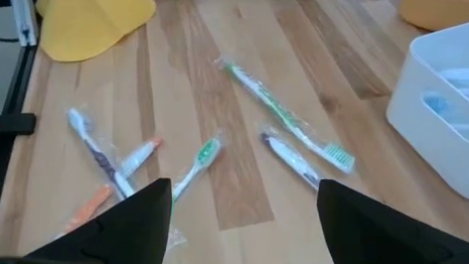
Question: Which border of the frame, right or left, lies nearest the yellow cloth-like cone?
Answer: left

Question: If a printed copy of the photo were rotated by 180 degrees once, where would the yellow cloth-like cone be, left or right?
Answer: right

